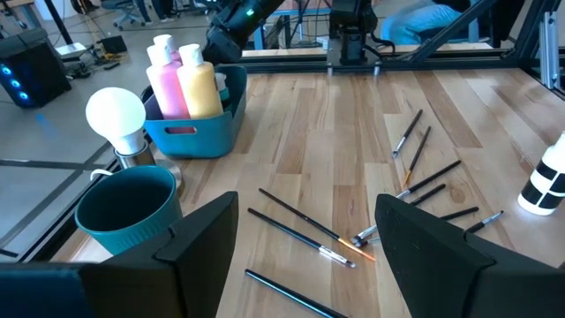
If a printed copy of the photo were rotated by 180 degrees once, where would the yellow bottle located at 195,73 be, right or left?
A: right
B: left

A: right

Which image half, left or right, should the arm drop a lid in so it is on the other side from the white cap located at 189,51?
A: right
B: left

A: right

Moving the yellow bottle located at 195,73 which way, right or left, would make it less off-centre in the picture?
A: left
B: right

B: right

